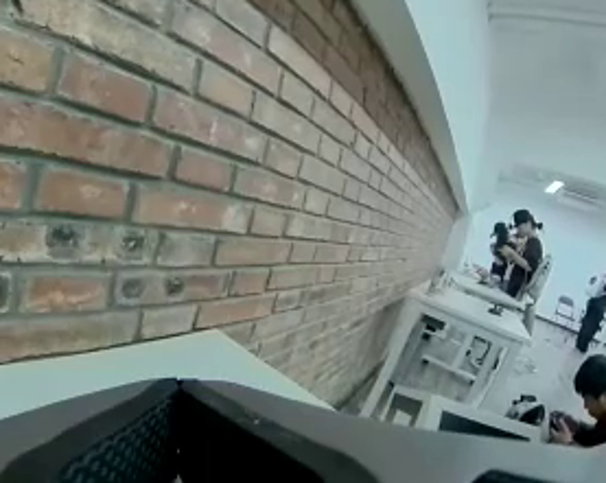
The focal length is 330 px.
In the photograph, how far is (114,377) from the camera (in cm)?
34.1

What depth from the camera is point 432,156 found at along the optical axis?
1.791 metres

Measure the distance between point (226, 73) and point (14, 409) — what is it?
1.586 ft

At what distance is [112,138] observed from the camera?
11.84 inches

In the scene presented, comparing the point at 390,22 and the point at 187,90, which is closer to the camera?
the point at 187,90

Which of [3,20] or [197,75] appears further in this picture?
[197,75]

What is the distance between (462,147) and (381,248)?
74.8 cm

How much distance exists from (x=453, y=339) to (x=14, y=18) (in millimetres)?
3567

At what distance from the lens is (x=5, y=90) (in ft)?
0.622

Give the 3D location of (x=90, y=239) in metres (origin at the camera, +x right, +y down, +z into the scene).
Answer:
(-0.228, 0.000, 0.312)

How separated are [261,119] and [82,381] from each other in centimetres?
45.5

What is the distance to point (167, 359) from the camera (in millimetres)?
426

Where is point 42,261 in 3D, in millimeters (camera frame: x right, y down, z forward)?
(-259, 24, 267)

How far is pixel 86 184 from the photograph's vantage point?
0.946 feet

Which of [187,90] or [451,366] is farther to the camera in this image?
[451,366]

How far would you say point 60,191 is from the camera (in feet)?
0.869

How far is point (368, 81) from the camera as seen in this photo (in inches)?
33.40

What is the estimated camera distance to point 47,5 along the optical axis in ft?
0.643

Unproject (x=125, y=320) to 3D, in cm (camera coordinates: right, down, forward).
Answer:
(-22.6, 11.0, 39.0)

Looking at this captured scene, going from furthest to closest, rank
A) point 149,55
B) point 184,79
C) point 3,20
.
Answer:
point 184,79 → point 149,55 → point 3,20

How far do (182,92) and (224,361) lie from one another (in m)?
0.390

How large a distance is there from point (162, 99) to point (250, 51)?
0.179 meters

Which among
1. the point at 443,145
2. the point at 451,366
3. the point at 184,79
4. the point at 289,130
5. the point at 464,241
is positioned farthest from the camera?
the point at 464,241
